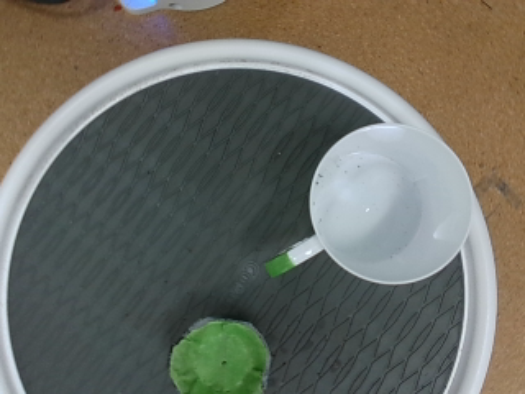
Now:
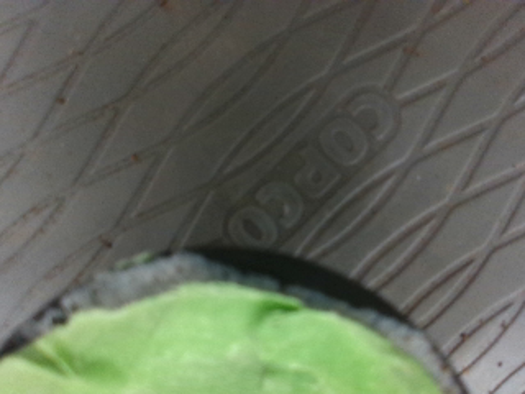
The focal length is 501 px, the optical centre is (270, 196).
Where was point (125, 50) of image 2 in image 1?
[182, 266]
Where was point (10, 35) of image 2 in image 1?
[151, 268]
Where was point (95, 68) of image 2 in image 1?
[175, 272]
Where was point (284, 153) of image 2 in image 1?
[229, 285]
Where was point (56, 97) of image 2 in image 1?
[166, 282]
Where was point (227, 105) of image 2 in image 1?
[211, 275]
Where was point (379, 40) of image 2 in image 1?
[248, 250]
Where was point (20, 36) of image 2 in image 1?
[153, 268]
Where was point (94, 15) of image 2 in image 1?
[172, 258]
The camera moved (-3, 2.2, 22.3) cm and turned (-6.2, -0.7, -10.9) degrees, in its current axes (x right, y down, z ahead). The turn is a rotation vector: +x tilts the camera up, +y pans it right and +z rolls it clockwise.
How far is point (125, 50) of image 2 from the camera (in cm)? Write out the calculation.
Same point in image 1: (182, 266)
Lens distortion: small
With the camera's turn undone = (182, 266) rotated by (6.2, 0.7, 10.9) degrees = (182, 194)
Shift in y = 194 - 50 = 144 px
Pixels from centre = 194 - 196 = -2 px
Depth = (focal length * move down - pixels from centre * move ahead) / shift = (501 * 2.2 - (-2) * 22.3) / 144 = (1102.2 - (-44.6)) / 144 = 1146.8 / 144 = 8.0 cm
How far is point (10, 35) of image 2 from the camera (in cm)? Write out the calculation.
Same point in image 1: (151, 268)
Lens distortion: small
With the camera's turn undone = (151, 268) rotated by (6.2, 0.7, 10.9) degrees = (152, 191)
Shift in y = 191 - 35 = 156 px
Pixels from centre = 191 - 196 = -5 px
Depth = (focal length * move down - pixels from centre * move ahead) / shift = (501 * 2.2 - (-5) * 22.3) / 156 = (1102.2 - (-111.5)) / 156 = 1213.7 / 156 = 7.8 cm
